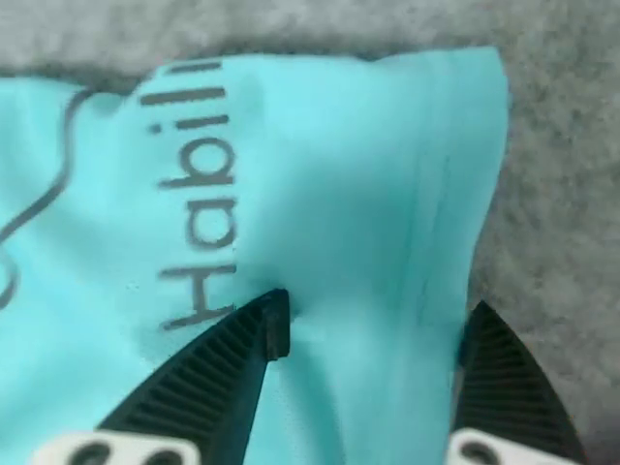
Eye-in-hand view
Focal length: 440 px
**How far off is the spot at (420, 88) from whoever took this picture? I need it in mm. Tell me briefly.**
The scene depth at the spot at (420, 88) is 101 mm.

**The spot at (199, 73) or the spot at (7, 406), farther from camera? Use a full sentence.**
Of the spot at (199, 73) and the spot at (7, 406), the one sitting further away is the spot at (7, 406).

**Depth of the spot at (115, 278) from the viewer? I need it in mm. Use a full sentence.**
From the viewpoint of this photo, the spot at (115, 278) is 116 mm away.

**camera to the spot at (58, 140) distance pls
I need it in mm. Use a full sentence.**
The spot at (58, 140) has a depth from the camera of 105 mm.

